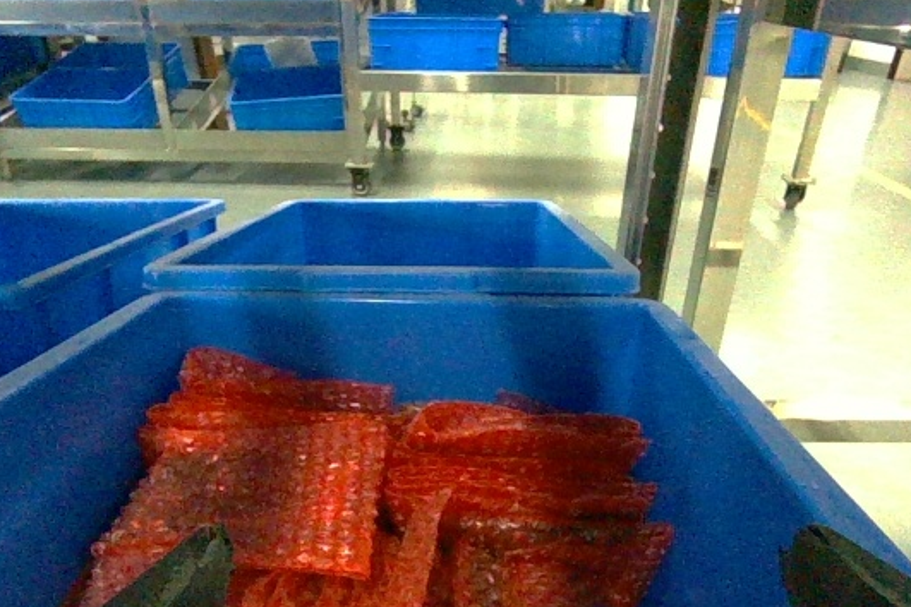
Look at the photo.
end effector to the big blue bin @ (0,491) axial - 6 inches.
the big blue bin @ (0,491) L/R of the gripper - Left.
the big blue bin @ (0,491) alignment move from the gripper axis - Left by 8 inches and down by 5 inches.
